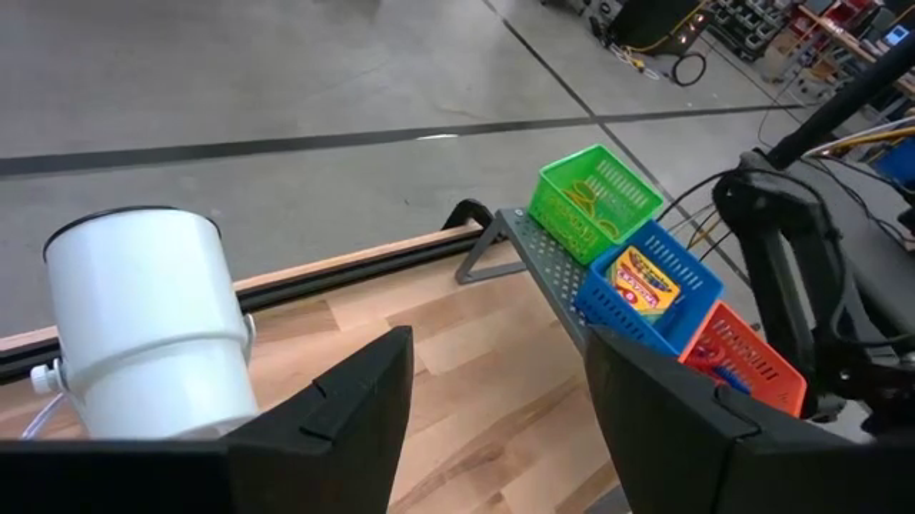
**Would a move to the left bring the gripper in line with the white cylinder? (Y/N)**
Y.

**The yellow crayon box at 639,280 - right of the hand or not? (Y/N)**
Y.

**Is the target, the blue basket at 608,311, left or right of where the fingers are?**
right

**How far must the end effector move forward until its tips are level with the blue basket at 608,311? (in cm) Digits only.**
30.1

